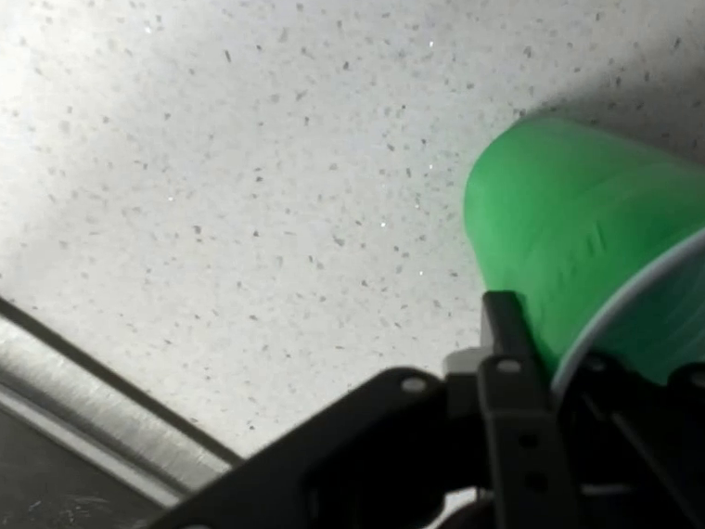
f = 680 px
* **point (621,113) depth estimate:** 233 mm
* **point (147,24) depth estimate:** 226 mm
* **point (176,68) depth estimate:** 231 mm
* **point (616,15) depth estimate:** 219 mm
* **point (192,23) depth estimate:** 225 mm
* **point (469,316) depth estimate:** 269 mm
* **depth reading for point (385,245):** 257 mm
